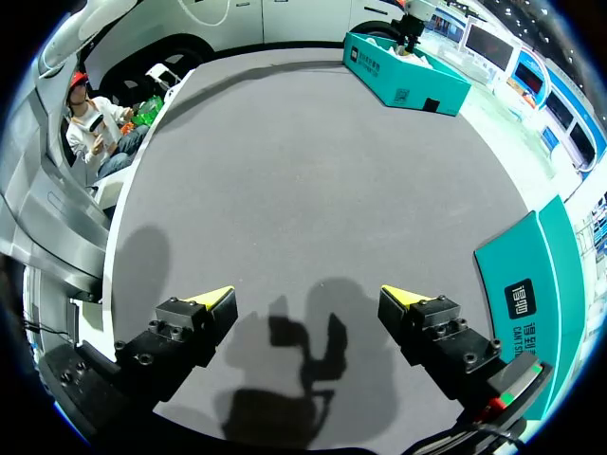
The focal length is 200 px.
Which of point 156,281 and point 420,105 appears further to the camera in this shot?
point 420,105

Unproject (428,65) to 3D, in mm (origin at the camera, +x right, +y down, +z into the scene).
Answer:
(314, -391, 328)

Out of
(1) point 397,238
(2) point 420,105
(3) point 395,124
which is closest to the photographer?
(1) point 397,238

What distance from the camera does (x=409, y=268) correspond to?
0.787 ft

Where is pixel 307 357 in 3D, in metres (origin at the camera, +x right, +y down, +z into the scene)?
(0.002, 0.158, 0.188)

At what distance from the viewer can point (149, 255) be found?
0.238 meters

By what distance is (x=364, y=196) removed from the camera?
0.293 meters

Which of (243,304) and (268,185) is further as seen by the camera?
(268,185)

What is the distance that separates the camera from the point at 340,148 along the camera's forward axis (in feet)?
1.125

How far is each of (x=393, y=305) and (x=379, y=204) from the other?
0.713ft

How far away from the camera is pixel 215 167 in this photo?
1.047ft

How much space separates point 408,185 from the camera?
0.308 metres

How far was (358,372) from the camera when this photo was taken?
178mm

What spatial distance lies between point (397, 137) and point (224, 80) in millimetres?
574

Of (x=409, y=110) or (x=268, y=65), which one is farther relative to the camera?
(x=268, y=65)

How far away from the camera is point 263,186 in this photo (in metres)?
0.299

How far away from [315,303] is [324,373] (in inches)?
3.44

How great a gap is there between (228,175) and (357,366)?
0.332 metres

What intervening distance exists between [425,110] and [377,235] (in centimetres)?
45.6

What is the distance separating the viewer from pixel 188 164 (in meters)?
0.325

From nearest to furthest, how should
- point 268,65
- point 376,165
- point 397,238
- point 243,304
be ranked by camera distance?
1. point 243,304
2. point 397,238
3. point 376,165
4. point 268,65

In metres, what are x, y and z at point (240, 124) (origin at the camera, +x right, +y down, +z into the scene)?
(-0.139, -0.200, 0.379)

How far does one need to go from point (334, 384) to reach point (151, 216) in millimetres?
369
